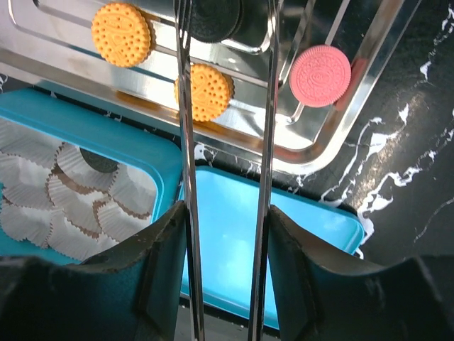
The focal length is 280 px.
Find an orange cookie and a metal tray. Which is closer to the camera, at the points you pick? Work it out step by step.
Orange cookie: at (120, 30), depth: about 21.7 cm
Metal tray: at (47, 51), depth: about 24.8 cm
Depths: 21.7 < 24.8
Answer: orange cookie
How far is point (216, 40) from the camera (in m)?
0.208
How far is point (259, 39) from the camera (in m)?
0.214
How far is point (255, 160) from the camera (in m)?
0.254
